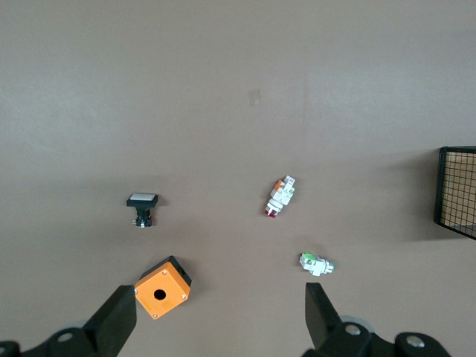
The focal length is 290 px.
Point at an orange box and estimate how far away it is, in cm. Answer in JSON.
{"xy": [162, 288], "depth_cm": 51.5}
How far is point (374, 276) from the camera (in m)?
0.604
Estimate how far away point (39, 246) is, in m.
0.558
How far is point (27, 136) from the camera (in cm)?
52.2
